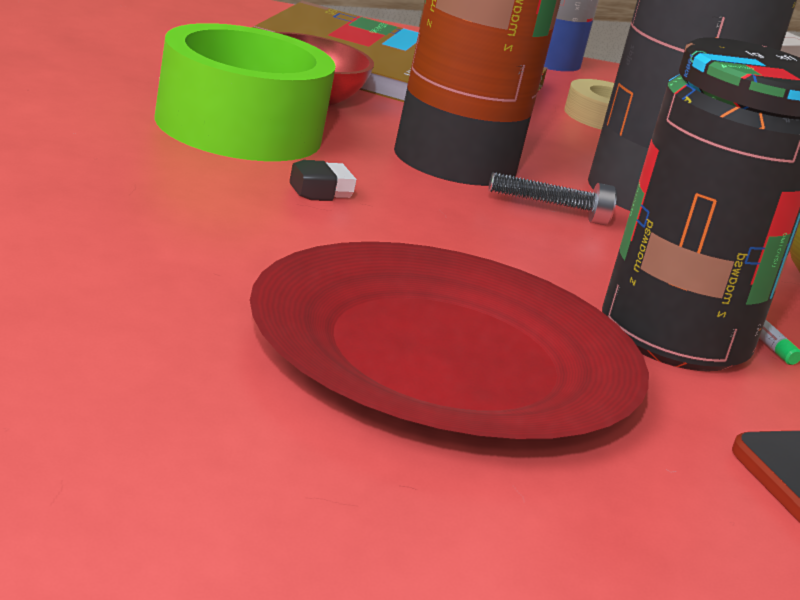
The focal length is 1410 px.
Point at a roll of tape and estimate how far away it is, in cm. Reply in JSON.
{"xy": [243, 97], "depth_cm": 76.9}
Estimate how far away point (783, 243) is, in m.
0.634
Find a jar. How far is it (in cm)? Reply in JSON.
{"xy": [712, 208], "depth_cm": 61.8}
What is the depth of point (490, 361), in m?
0.613
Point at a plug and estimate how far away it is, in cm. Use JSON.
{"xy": [321, 180], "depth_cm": 74.5}
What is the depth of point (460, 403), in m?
0.574
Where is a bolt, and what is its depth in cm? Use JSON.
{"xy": [560, 196], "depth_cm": 79.8}
